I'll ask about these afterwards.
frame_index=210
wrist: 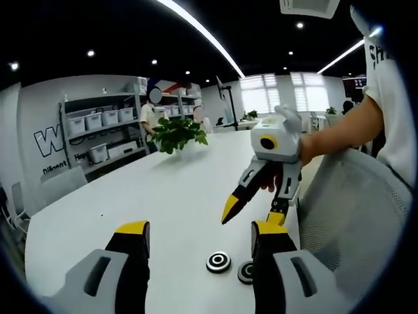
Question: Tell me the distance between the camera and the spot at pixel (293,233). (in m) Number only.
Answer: 0.219

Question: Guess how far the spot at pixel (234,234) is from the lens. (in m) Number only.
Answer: 0.266

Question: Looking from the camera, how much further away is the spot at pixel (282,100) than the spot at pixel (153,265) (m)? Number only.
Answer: 4.550

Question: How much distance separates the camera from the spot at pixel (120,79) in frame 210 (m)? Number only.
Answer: 2.363

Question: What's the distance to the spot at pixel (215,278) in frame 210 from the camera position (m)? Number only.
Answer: 0.168

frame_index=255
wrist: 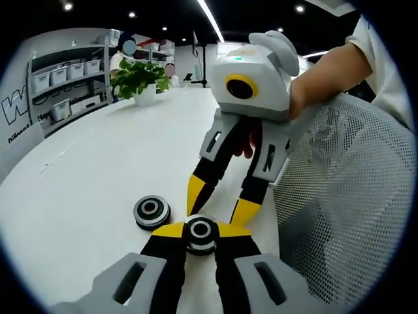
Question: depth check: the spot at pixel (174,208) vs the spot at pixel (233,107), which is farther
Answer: spot at pixel (174,208)

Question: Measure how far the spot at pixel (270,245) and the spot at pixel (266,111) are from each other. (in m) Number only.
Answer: 0.139

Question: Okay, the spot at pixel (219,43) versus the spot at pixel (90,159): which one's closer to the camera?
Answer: spot at pixel (90,159)

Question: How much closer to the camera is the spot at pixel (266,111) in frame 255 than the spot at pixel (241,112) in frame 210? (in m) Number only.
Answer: 5.459

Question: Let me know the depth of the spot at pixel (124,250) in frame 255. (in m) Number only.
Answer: 0.105

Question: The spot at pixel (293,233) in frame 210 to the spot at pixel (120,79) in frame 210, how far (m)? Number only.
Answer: 3.661

